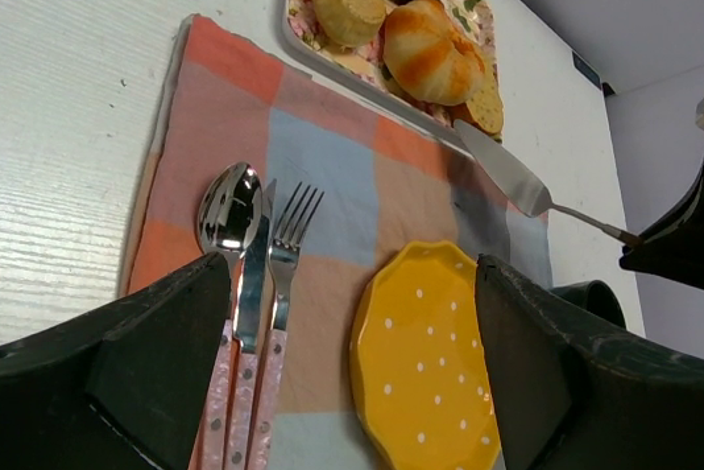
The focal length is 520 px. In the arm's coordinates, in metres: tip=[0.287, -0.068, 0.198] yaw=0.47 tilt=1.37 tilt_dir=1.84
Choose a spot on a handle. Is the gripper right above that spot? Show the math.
Handle: pixel (277, 339)
Where the gripper would land: (114, 336)
Offset right in the picture ≈ 0.096 m
Offset up in the picture ≈ 0.008 m
Picture right, in the arm's axes = (cos(yaw), sin(yaw)) = (cos(0.47), sin(0.47)) = (0.892, 0.453)
Picture up, in the arm's axes = (-sin(yaw), cos(yaw)) = (-0.453, 0.892)
Move = offset right * picture right + offset up * picture up = 0.096 * (0.892, 0.453) + 0.008 * (-0.453, 0.892) = (0.082, 0.051) m
New position = tip + move = (0.287, -0.068) + (0.082, 0.051) = (0.369, -0.017) m
Distance to move = sqrt(0.082^2 + 0.051^2) = 0.097 m
Lined up (within 0.02 m)? 0.097 >= 0.02, so no
